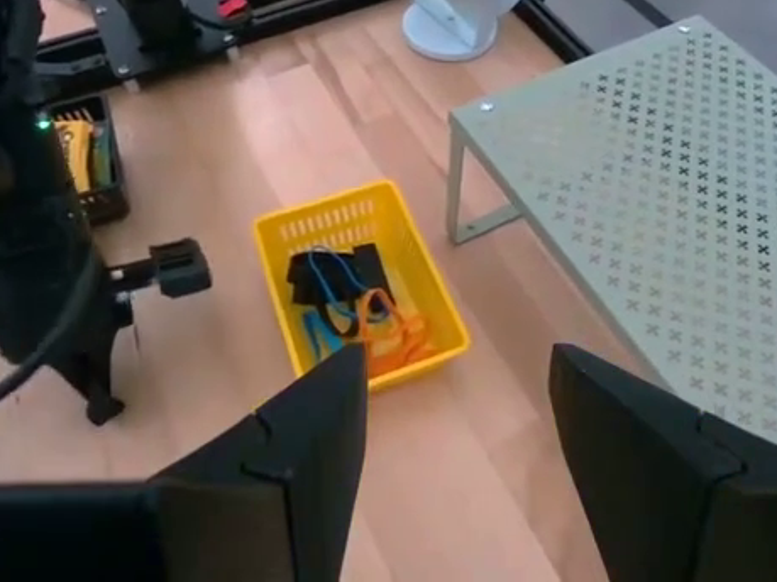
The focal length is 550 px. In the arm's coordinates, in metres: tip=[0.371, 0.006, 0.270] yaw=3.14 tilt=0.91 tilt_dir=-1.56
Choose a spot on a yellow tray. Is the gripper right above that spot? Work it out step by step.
Yellow tray: at (366, 295)
Going straight down, the gripper lands at: (437, 533)
Error right in the picture ≈ -0.050 m
Error up in the picture ≈ 0.160 m
Picture right, in the arm's axes = (cos(yaw), sin(yaw)) = (cos(3.14), sin(3.14)) = (-1.000, 0.002)
Picture up, in the arm's axes = (-sin(yaw), cos(yaw)) = (-0.002, -1.000)
Move = error right × picture right + error up × picture up = -0.050 × (-1.000, 0.002) + 0.160 × (-0.002, -1.000) = (0.050, -0.160) m
Target = tip + move = (0.371, 0.006) + (0.050, -0.160) = (0.421, -0.154) m
Length of the move = √(0.050² + (-0.160)²) = 0.168 m
Lined up (within 0.02 m)? 0.168 ≥ 0.02, so no
